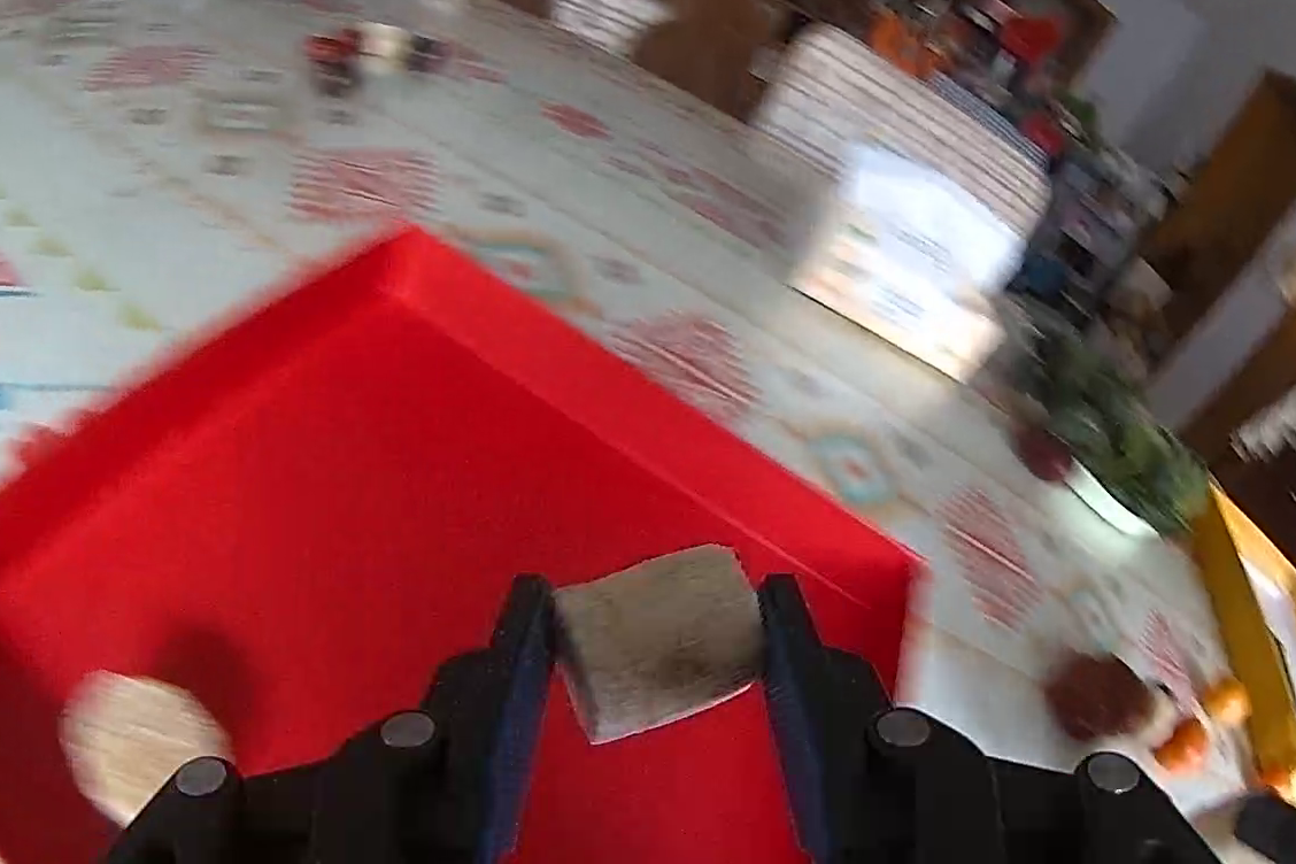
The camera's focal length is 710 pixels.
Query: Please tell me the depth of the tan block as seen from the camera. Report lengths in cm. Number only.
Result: 10.5
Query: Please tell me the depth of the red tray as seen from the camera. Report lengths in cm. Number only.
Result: 22.0
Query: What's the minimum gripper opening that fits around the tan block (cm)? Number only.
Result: 3.2
